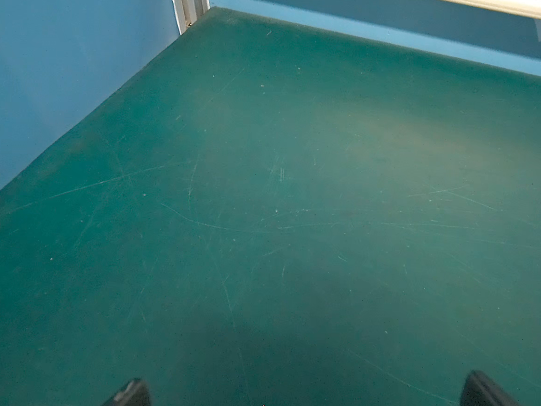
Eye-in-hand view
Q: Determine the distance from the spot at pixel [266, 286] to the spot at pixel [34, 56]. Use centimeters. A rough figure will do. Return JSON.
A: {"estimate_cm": 24}
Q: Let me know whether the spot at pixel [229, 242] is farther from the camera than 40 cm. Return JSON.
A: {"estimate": false}
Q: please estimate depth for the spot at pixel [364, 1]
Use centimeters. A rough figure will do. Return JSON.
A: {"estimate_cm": 34}
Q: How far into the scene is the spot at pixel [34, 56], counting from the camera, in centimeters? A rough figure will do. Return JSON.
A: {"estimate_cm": 26}
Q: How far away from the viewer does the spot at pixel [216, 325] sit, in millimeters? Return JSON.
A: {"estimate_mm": 164}
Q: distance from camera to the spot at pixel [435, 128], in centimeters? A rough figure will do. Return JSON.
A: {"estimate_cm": 25}
